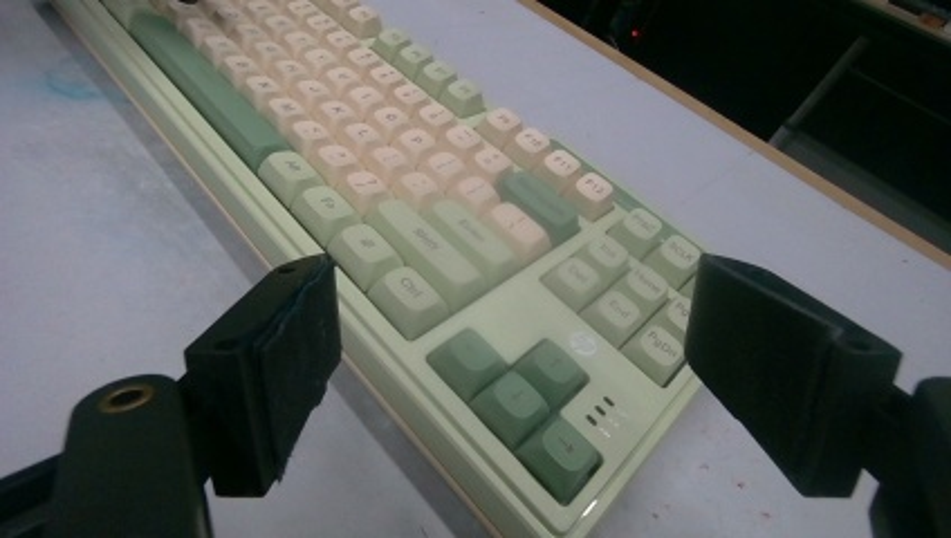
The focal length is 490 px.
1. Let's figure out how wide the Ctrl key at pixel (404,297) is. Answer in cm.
2.2
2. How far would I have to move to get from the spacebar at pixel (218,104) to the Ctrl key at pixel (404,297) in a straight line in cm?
12.1
